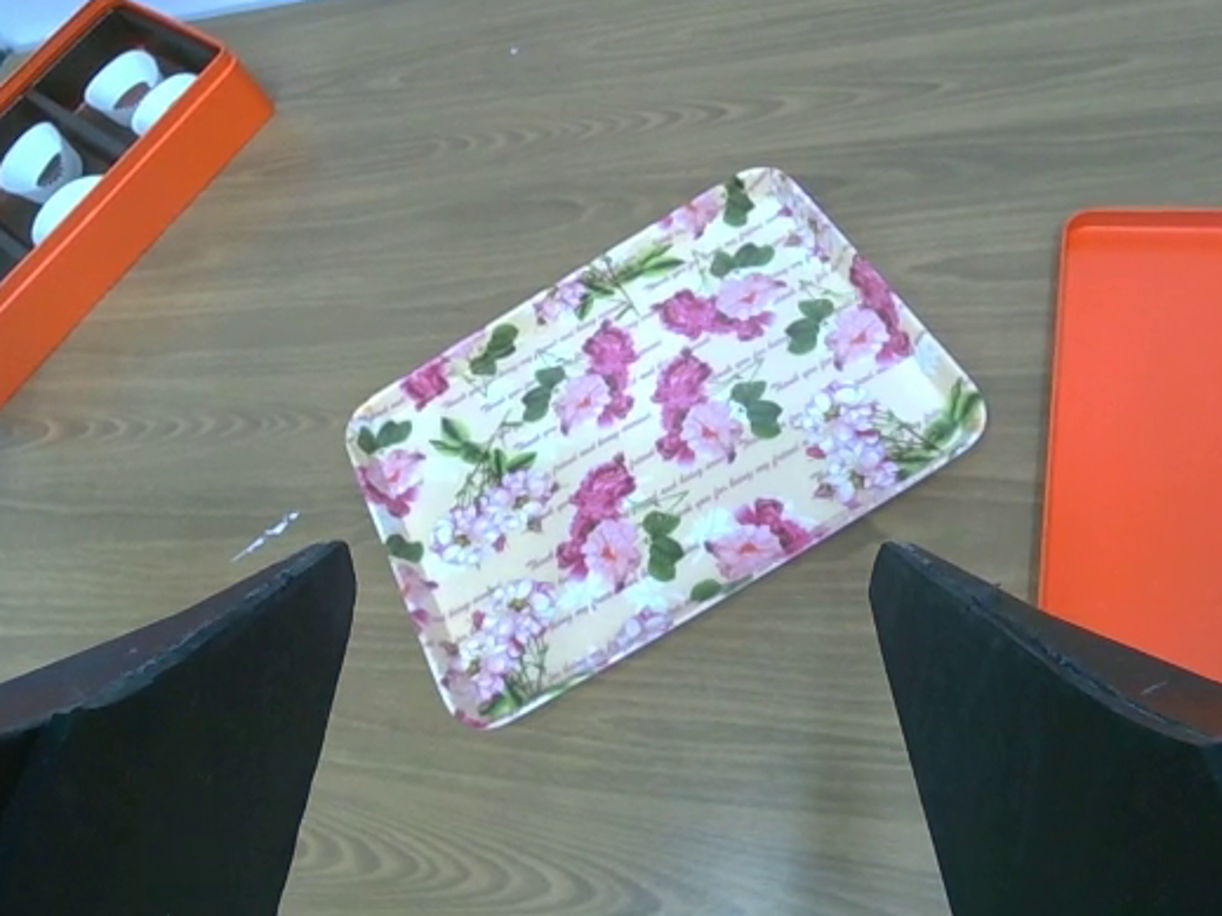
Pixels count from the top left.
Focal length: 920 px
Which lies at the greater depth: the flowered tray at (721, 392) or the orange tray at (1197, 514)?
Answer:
The flowered tray
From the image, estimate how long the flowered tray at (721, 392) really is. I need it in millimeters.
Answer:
296 mm
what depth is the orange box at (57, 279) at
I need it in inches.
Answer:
25.4 in
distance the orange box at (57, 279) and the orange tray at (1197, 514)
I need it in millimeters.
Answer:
709 mm
